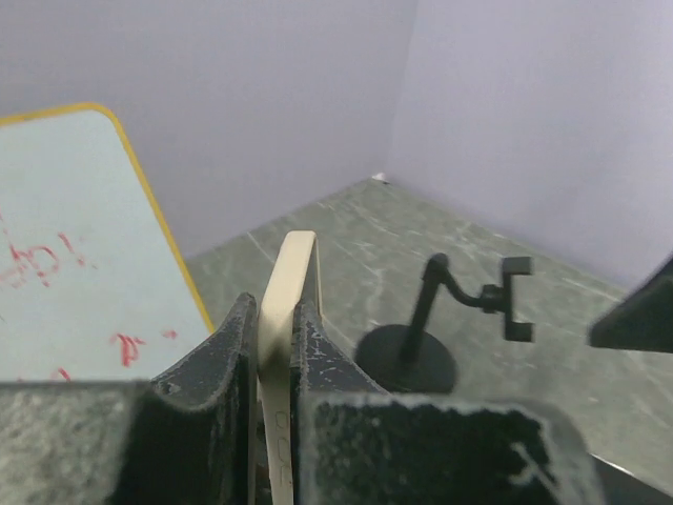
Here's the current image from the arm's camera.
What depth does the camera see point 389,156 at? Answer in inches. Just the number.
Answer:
37.1
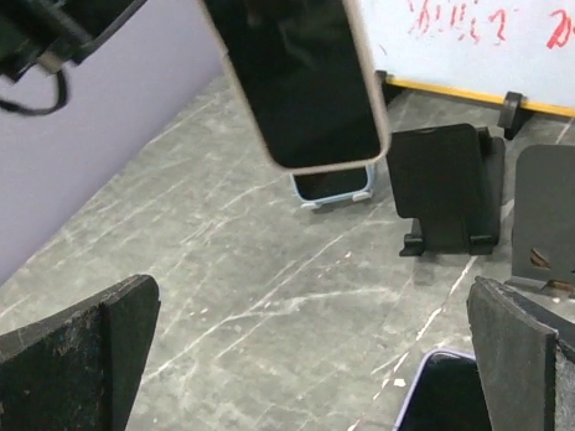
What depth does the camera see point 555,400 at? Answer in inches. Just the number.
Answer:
3.4
